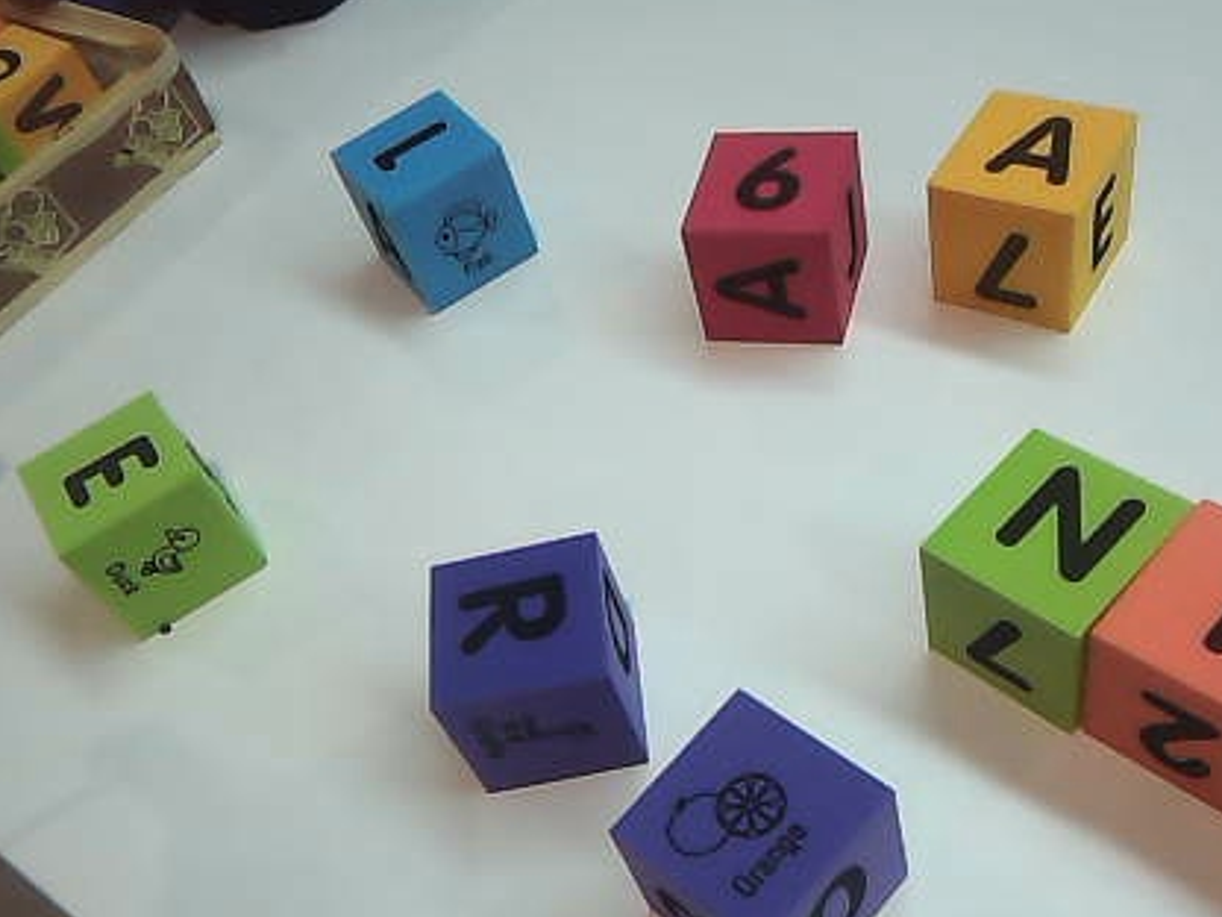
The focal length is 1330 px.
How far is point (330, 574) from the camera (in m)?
0.473
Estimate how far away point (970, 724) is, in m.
0.390
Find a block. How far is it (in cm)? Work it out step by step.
Position in the image: (1032, 204)
Endpoints: (1012, 319), (1045, 99)
Apparent span = sqrt((1045 - 1012)^2 + (319 - 99)^2) = 222 px
Real span: about 7.2 cm
Depth = focal length * real span / apparent span = 1330 * 7.2 / 222 = 43.1 cm
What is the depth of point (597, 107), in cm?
58.4
